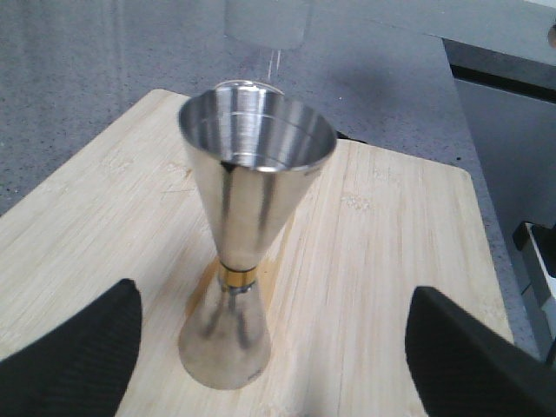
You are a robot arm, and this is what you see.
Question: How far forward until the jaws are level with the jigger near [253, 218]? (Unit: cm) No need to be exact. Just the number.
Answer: 2

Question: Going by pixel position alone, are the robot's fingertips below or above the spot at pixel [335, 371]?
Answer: above

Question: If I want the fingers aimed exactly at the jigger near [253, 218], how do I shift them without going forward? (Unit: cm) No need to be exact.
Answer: left 1 and up 2

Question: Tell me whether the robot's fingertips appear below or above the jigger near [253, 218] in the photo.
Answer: below

